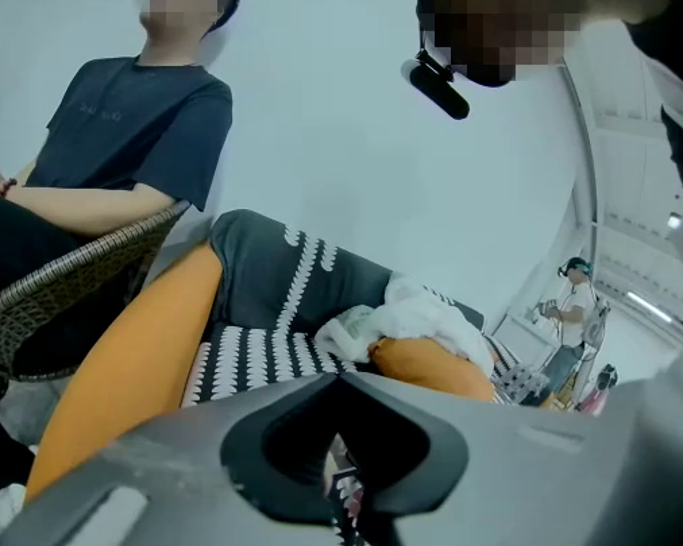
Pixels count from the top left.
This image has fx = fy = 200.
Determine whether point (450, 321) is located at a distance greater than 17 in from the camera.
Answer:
yes
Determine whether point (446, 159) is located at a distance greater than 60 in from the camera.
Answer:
no
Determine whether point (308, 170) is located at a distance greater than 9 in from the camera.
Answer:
yes
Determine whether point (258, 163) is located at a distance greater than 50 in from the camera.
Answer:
no
